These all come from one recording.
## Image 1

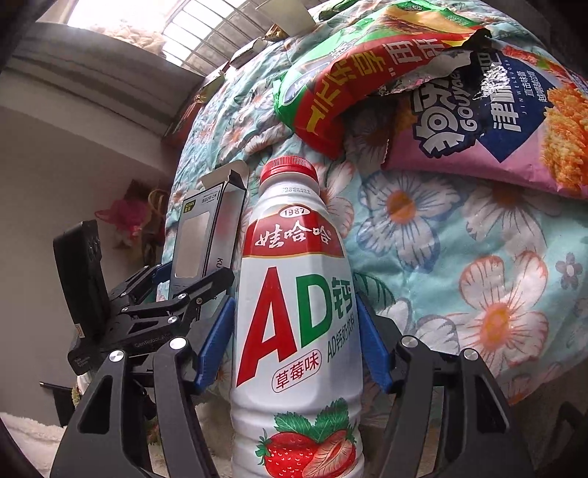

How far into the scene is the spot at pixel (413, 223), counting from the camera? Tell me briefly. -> About 0.112m from the camera.
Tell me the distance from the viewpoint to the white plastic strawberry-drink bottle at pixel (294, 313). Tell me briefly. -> Estimated at 0.084m.
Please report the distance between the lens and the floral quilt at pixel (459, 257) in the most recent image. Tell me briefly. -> Somewhere near 0.091m.
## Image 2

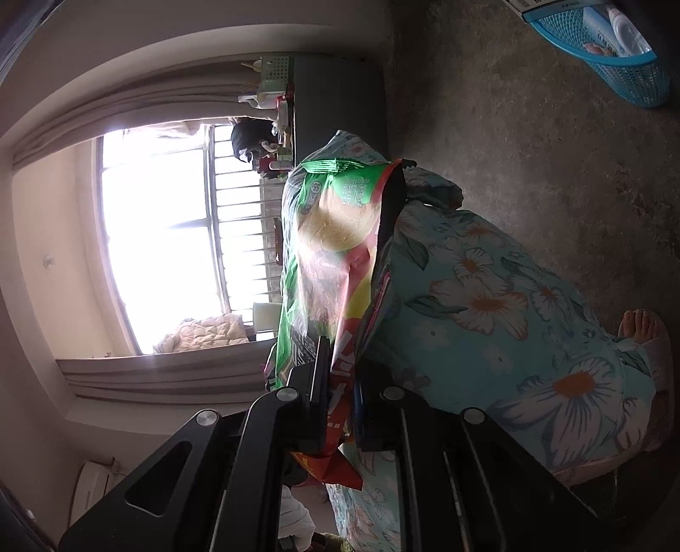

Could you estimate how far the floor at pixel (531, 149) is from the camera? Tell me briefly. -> Approximately 0.395m.
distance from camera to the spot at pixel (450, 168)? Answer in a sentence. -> It's 0.691m away.
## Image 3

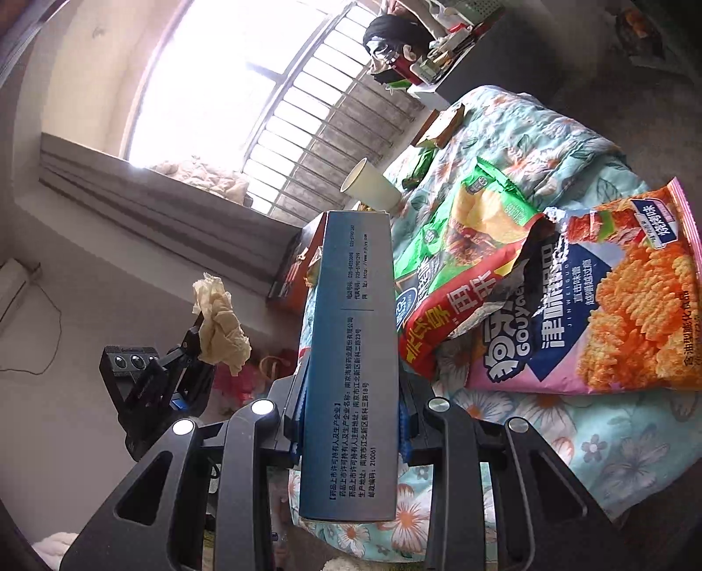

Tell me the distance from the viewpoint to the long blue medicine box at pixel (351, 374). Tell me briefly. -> About 0.079m.
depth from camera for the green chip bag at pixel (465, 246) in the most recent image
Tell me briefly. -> Maybe 0.219m.
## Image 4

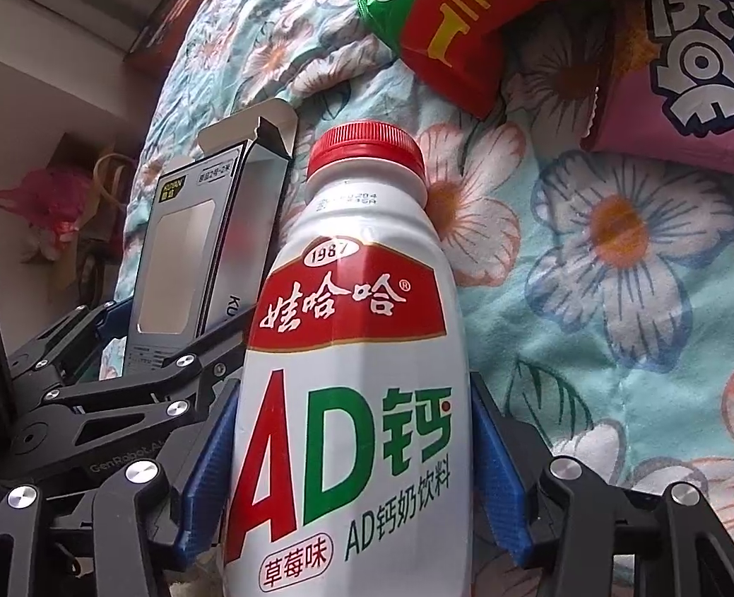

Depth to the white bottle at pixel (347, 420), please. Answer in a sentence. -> I'd say 0.086m.
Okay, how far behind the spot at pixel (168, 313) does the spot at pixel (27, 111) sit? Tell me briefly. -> Approximately 0.725m.
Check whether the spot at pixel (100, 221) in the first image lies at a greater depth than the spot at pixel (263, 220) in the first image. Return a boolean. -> True
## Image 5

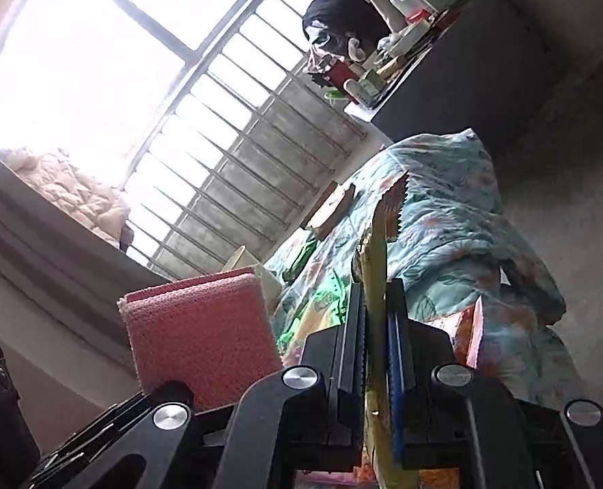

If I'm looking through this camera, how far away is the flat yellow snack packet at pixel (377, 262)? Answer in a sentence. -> It's 0.113m away.
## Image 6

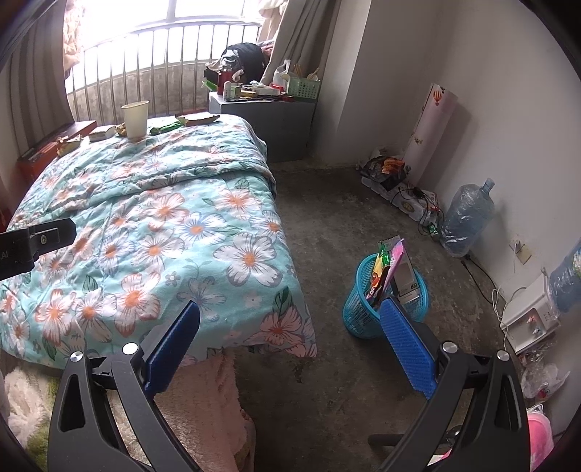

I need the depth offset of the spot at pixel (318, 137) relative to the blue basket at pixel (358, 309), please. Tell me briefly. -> Around 0.785m deeper.
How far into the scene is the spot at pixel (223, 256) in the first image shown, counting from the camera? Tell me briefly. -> 0.193m or so.
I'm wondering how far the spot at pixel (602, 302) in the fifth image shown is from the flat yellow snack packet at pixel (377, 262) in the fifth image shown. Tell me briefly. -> Best guess: 0.786m.
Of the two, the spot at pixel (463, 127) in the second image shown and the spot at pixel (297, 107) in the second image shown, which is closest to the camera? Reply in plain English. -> The spot at pixel (463, 127) in the second image shown, it seems.
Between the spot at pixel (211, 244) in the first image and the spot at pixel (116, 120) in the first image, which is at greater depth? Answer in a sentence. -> The spot at pixel (116, 120) in the first image is the more distant one.
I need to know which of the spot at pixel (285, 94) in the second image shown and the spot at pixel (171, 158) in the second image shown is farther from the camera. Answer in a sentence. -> The spot at pixel (171, 158) in the second image shown sits farther back.
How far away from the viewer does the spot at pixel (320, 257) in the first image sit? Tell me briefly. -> Around 0.096m.
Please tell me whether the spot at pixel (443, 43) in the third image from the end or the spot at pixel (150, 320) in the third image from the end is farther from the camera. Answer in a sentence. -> The spot at pixel (150, 320) in the third image from the end is the more distant one.
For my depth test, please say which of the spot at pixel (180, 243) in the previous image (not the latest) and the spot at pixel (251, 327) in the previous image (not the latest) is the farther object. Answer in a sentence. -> It would be the spot at pixel (180, 243) in the previous image (not the latest).
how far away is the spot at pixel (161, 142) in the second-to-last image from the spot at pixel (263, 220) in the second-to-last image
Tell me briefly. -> Around 0.827m.
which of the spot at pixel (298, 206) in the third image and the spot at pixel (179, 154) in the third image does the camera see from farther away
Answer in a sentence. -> My answer is the spot at pixel (298, 206) in the third image.
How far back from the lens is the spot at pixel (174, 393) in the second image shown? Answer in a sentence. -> I'd say 1.421m.
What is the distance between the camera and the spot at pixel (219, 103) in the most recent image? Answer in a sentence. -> It's roughly 0.948m from the lens.
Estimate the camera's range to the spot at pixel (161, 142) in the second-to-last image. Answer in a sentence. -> I'd say 2.456m.
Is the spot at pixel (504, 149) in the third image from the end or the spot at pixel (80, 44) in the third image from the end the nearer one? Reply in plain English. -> the spot at pixel (504, 149) in the third image from the end
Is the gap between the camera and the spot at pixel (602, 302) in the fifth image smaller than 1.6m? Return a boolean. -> True
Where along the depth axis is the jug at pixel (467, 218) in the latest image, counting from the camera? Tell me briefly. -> 0.940m, roughly.
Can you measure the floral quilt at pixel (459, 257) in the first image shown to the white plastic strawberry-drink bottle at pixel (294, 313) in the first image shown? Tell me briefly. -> About 0.086m.
